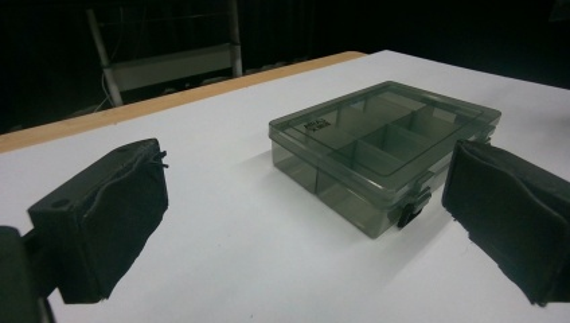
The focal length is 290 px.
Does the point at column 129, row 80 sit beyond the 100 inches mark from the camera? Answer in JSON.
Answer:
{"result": false}
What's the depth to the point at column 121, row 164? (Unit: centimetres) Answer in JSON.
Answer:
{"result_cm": 7}
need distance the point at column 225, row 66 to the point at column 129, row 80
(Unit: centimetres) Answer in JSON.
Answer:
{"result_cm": 57}
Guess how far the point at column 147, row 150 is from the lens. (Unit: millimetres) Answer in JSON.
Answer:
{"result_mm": 80}
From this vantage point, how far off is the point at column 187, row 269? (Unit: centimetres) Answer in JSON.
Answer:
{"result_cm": 19}
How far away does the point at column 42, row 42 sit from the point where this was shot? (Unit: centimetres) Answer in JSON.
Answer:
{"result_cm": 150}
